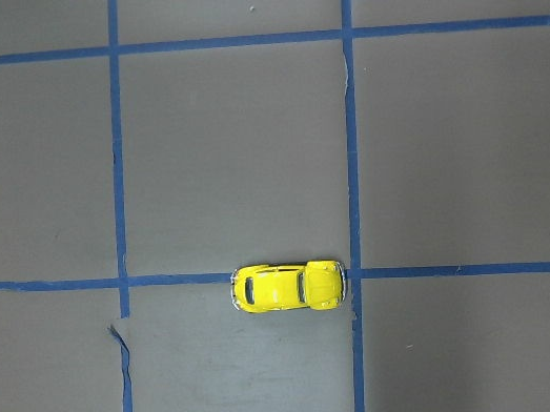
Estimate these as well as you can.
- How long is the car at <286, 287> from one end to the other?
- 11.4 centimetres
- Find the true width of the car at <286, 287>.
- 4.3 centimetres
